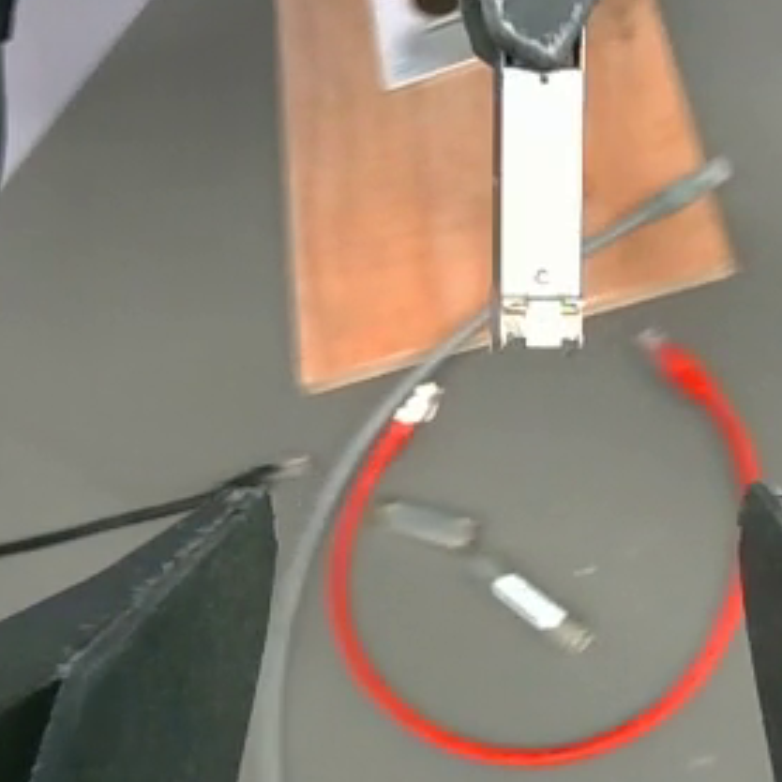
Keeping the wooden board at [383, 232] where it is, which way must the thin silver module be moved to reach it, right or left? left
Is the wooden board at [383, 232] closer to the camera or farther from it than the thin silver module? farther
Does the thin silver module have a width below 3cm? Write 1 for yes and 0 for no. 1
